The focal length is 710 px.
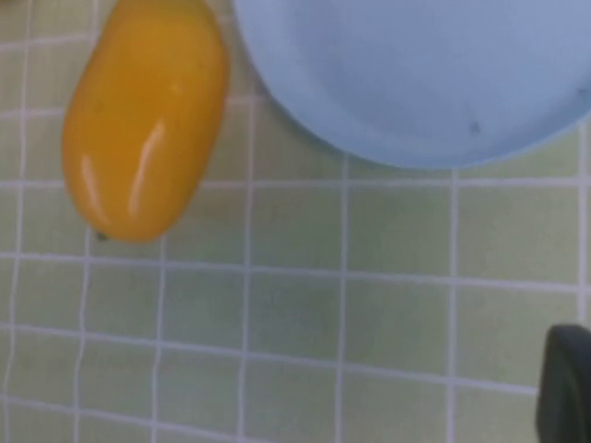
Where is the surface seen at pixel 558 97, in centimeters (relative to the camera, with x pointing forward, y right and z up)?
(26.4, 9.8, 4.6)

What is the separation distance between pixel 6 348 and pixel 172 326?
4.07 inches

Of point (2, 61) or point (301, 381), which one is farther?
point (2, 61)

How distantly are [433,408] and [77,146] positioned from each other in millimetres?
184

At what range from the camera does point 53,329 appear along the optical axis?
1.198ft

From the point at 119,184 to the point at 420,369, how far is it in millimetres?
147

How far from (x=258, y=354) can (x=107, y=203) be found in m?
0.093

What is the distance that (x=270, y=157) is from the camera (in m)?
0.319

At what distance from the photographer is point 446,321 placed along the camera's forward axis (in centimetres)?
28.1

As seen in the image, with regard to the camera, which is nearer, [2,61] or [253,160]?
[253,160]

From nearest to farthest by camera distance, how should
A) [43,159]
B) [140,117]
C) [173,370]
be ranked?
[140,117] < [173,370] < [43,159]

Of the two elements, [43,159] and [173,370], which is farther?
[43,159]

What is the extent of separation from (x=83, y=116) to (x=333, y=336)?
0.142 metres

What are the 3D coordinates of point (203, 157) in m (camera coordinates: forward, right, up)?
(0.321, -0.041, 0.029)

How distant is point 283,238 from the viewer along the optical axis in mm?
314

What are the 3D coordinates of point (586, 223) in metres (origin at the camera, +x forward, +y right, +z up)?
(0.261, 0.108, -0.001)

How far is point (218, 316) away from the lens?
325mm

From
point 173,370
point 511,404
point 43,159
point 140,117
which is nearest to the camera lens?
point 511,404

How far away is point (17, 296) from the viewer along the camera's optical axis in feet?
1.236

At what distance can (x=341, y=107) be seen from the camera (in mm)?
304

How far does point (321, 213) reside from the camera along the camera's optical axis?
307 millimetres

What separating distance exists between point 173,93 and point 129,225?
0.197 feet

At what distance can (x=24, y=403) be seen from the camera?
0.370 m
